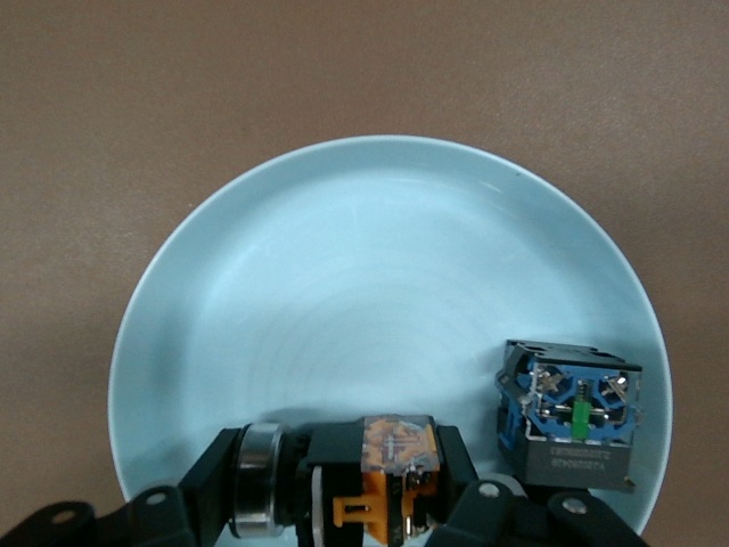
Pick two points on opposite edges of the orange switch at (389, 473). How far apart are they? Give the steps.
Real size ≈ 2.3 cm
Endpoints: (361, 462), (436, 492)
Size in the image = √((436 − 361)² + (492 − 462)²) = 81 px
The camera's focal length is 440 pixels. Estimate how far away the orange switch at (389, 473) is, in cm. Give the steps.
Depth = focal length × real size ÷ size in the image = 440 × 2.3 ÷ 81 = 12.5 cm
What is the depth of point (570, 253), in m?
0.15
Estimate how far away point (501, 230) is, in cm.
15.3
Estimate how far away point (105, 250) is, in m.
0.16
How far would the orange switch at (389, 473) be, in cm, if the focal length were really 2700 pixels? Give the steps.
Depth = focal length × real size ÷ size in the image = 2700 × 2.3 ÷ 81 = 76.7 cm
